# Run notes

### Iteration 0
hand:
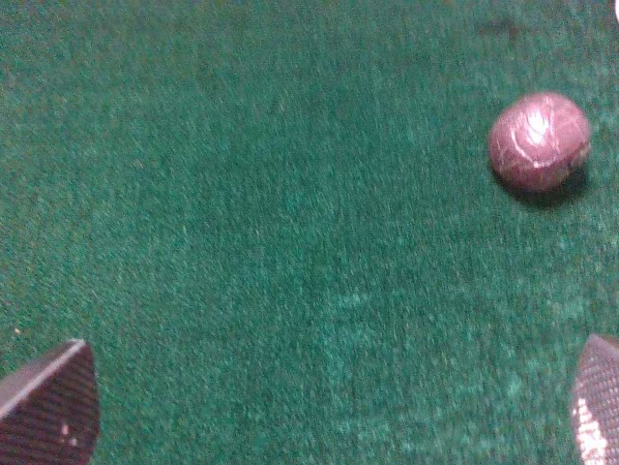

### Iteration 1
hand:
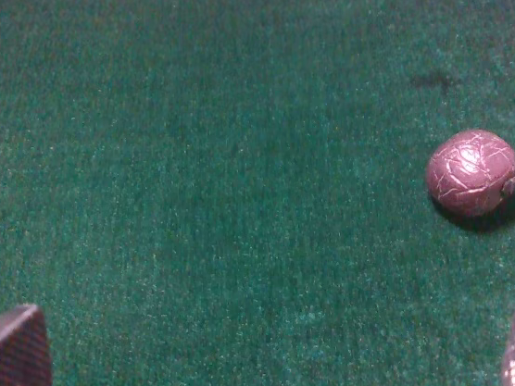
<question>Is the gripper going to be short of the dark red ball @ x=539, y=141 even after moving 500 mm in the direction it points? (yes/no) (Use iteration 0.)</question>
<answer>no</answer>
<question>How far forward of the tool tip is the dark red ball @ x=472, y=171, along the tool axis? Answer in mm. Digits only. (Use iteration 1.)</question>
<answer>254</answer>
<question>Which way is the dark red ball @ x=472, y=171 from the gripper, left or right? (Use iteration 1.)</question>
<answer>right</answer>
